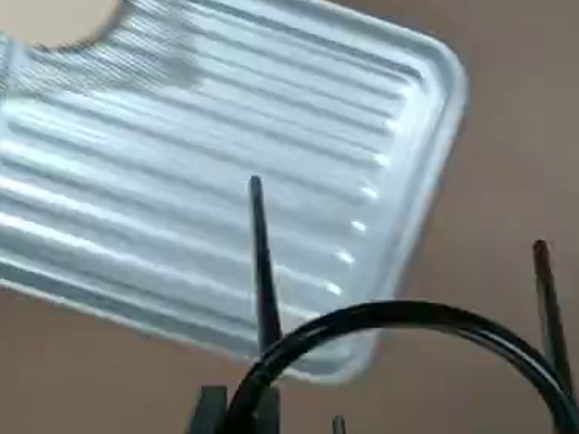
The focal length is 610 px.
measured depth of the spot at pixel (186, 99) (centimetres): 33.1
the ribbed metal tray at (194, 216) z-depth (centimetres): 34.2
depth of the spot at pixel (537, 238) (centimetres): 35.0
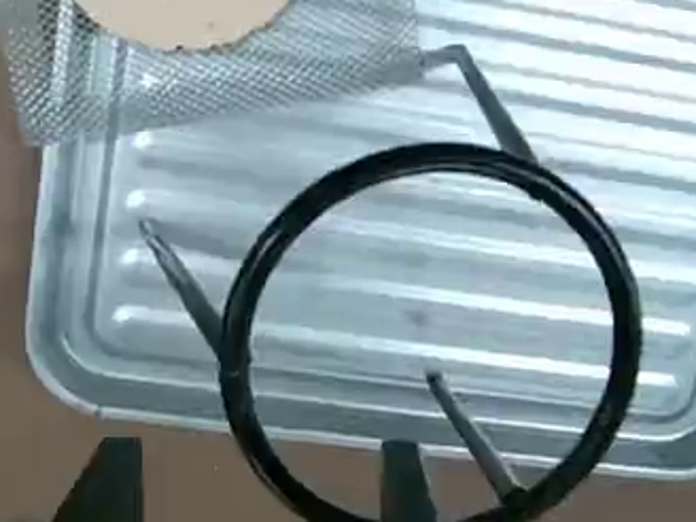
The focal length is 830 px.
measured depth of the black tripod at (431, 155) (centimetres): 15.0
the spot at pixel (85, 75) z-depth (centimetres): 25.1
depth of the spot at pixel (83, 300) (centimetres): 27.2
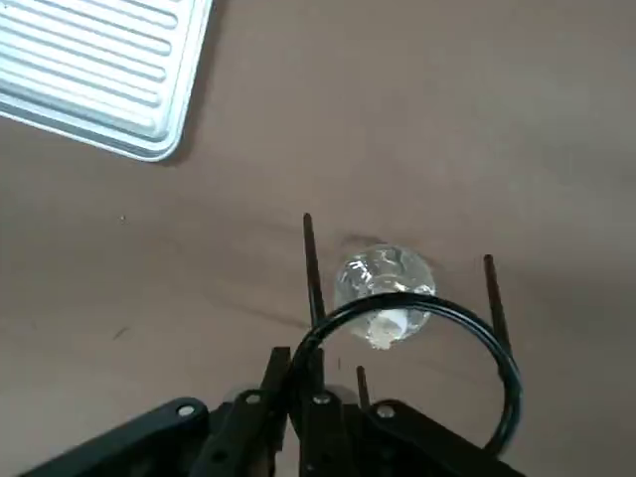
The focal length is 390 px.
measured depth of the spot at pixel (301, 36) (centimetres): 29.6
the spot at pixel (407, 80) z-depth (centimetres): 30.0
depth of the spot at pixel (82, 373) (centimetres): 36.9
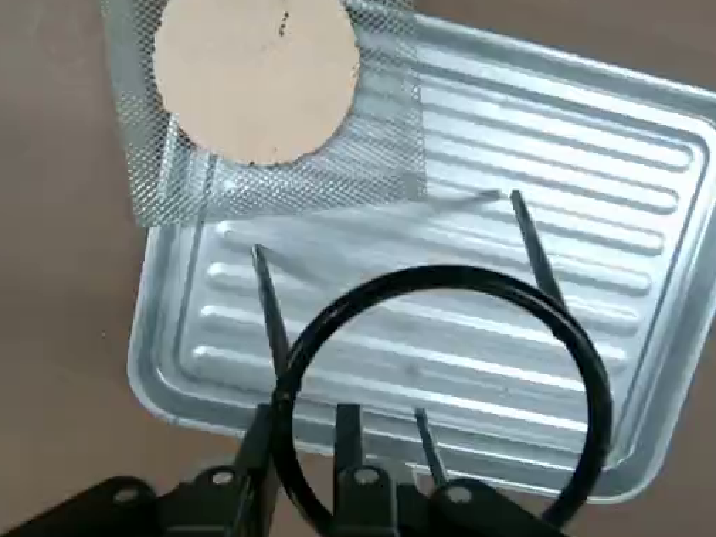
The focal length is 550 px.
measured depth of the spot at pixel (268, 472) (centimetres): 12.6
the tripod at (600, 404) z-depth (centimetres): 14.2
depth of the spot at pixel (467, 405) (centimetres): 27.1
